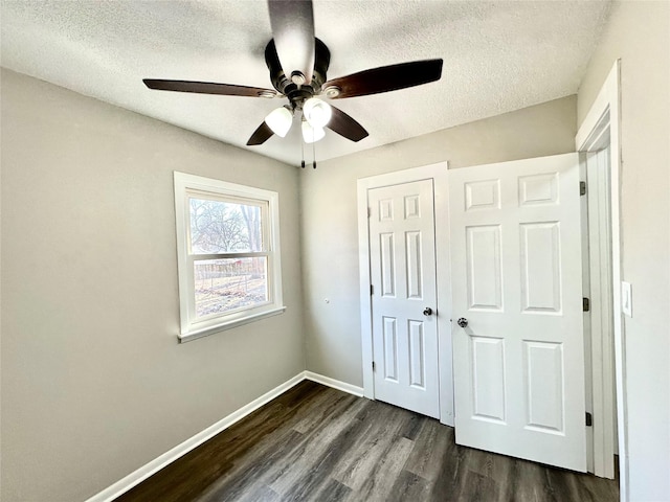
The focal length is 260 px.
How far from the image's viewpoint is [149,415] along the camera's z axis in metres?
1.71

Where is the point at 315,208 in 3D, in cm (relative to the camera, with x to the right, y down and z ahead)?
(-21, -46, 282)

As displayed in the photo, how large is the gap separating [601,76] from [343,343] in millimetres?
2554

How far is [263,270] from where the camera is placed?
2.62 meters

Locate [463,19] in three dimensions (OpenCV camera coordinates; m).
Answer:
(0.53, -0.97, 1.08)

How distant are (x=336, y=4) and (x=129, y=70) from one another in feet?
3.59

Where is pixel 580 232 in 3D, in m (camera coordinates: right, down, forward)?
(1.46, -0.11, 1.54)

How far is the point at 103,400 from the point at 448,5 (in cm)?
263

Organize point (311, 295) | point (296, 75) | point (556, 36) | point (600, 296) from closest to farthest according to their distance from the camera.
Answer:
point (296, 75)
point (556, 36)
point (600, 296)
point (311, 295)

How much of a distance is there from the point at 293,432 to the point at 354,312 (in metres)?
1.12

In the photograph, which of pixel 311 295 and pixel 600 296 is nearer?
pixel 600 296

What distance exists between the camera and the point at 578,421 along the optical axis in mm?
1572

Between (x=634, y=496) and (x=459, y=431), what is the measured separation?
1.06 meters

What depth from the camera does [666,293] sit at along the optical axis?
2.36ft

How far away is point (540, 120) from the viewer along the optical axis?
5.72 ft

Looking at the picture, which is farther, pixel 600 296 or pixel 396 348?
pixel 396 348

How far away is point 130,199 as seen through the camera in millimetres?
1655

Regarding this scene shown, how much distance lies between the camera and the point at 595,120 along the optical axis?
1.23 m

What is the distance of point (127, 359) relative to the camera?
1.62 m

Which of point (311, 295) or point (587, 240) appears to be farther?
point (311, 295)

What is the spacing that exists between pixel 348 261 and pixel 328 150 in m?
1.10

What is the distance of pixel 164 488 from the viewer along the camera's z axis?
1602 millimetres

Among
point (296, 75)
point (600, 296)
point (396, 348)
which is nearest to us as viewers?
point (296, 75)
